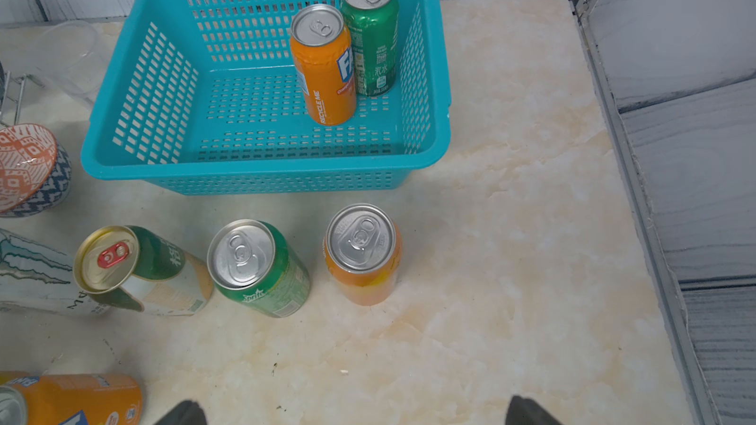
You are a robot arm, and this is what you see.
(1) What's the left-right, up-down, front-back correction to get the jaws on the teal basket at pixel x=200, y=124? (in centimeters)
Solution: 21.5 cm to the left, then 0.9 cm up, then 37.7 cm forward
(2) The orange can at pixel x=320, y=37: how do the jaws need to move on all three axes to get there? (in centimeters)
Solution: 3.9 cm to the left, then 10.2 cm up, then 29.2 cm forward
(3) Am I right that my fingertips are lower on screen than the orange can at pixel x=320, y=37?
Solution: yes
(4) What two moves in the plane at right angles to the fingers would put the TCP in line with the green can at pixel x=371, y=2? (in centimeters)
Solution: 1.1 cm to the right, then 13.3 cm up
